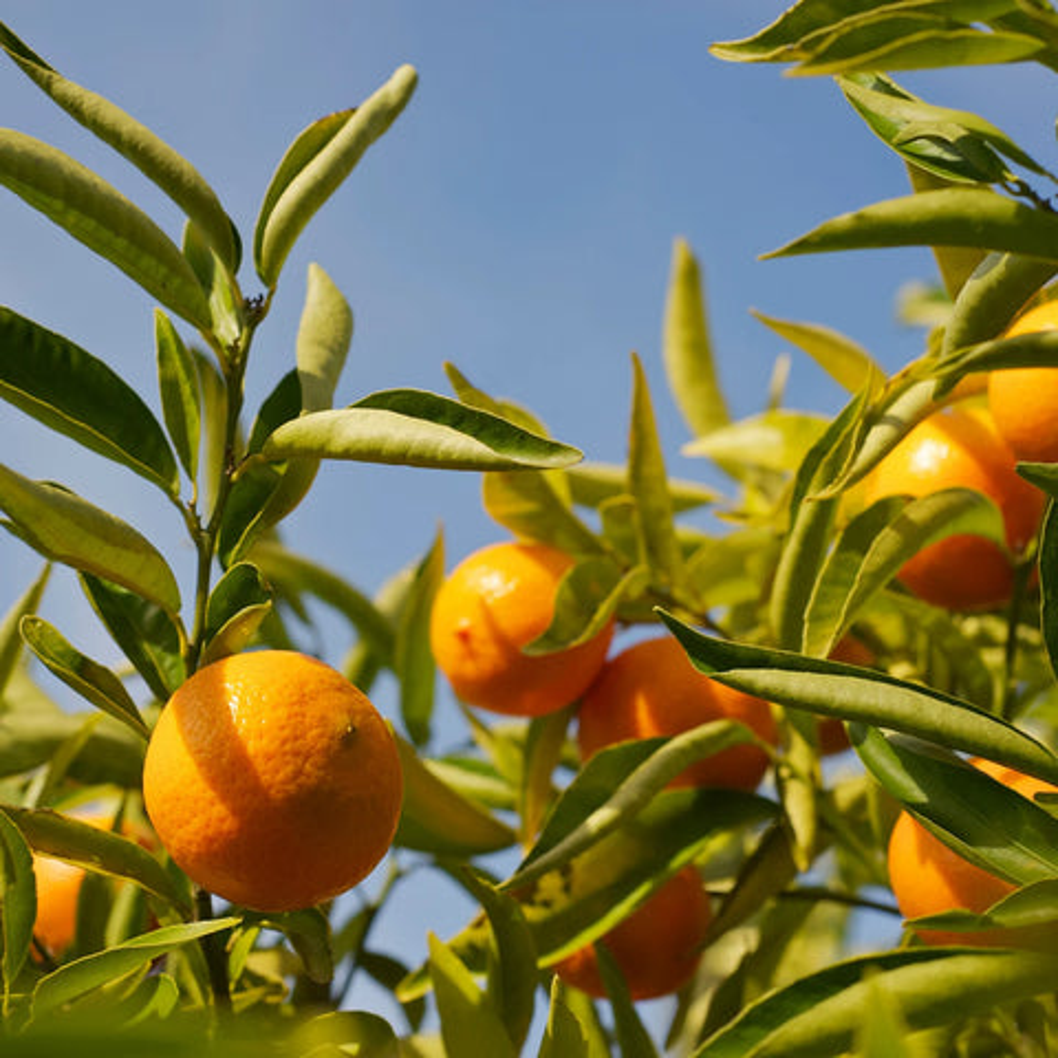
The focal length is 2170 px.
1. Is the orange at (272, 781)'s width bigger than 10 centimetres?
No
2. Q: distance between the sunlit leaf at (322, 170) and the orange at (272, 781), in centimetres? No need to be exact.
Around 16 centimetres, point to point.
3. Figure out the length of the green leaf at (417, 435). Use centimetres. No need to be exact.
Probably 7 centimetres.
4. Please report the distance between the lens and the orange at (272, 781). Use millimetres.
Roughly 526 millimetres from the viewpoint.
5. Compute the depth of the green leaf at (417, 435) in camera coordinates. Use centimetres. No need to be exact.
Roughly 50 centimetres.
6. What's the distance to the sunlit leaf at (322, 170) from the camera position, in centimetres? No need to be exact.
Approximately 56 centimetres.
